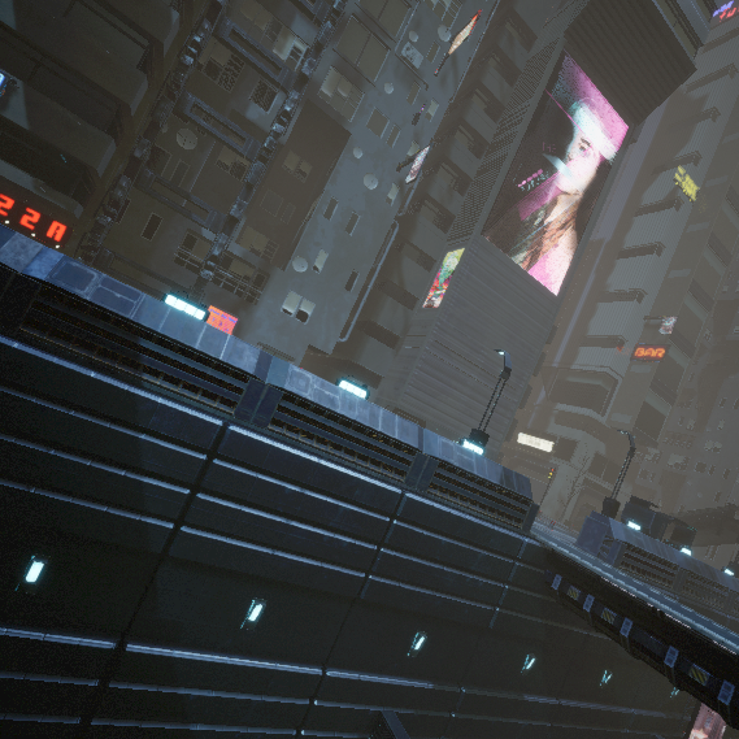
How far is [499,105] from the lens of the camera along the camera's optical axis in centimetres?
3107

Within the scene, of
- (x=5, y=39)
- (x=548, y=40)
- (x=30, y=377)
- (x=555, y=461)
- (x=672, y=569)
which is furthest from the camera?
(x=555, y=461)

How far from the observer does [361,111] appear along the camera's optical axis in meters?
24.7

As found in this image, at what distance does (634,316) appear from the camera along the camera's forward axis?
158ft

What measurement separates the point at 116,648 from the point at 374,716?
28.4ft

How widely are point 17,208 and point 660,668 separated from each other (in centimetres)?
2948

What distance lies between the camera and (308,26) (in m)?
23.0

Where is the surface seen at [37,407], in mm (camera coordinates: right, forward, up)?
(-7219, 8828, -827)

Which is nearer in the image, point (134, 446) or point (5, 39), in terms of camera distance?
point (134, 446)

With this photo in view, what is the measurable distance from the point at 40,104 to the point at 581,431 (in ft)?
164

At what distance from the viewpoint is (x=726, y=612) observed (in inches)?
951

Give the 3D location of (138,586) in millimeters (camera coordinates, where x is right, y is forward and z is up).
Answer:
(-5851, 10184, -5486)

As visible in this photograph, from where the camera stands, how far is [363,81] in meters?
24.5

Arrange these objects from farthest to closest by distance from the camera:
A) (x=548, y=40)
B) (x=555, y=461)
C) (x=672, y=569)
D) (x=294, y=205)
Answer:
(x=555, y=461)
(x=548, y=40)
(x=294, y=205)
(x=672, y=569)

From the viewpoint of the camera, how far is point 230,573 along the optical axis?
440 inches

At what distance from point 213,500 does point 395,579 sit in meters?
6.73

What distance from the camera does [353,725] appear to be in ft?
43.0

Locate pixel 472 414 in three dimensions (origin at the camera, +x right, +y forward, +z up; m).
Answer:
(6.93, 28.33, -3.13)

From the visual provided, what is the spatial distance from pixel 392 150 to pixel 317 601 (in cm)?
2454

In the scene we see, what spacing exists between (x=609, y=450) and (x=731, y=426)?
1818cm

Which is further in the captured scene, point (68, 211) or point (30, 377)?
point (68, 211)

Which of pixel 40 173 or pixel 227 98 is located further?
pixel 227 98

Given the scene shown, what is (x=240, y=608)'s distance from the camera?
11379 millimetres
